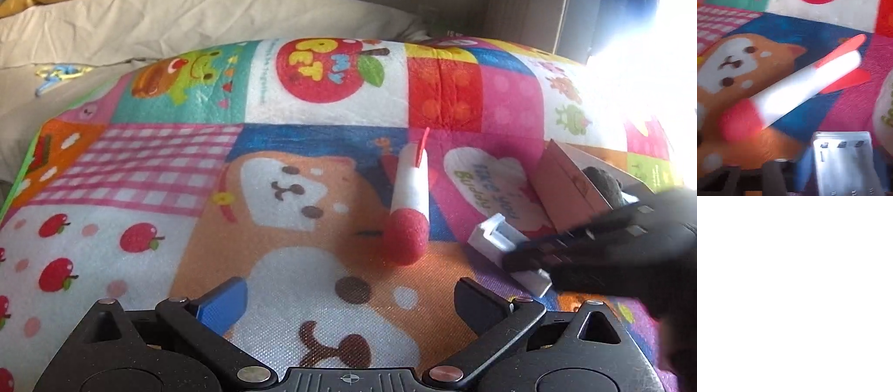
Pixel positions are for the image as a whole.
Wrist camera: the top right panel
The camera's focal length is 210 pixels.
For this image, determine the depth of the white battery charger seen at [848, 173]. Measure in centimeters. Approx. 12.4cm
Is the spot at [874, 63] less than 17cm out from the lens? Nope
how far is the spot at [862, 109] from the spot at [874, 63] in real life
Measure in centimeters. Approx. 8.1cm
how about the spot at [746, 46], is it farther than 19cm from the camera Yep
If you stretched a string from the white battery charger seen at [848, 173] straight to the spot at [754, 57], how long would it be in centimeters? Approx. 19.6cm
Please identify which of the spot at [781, 193] and the spot at [754, 57] is nearest the camera. The spot at [781, 193]
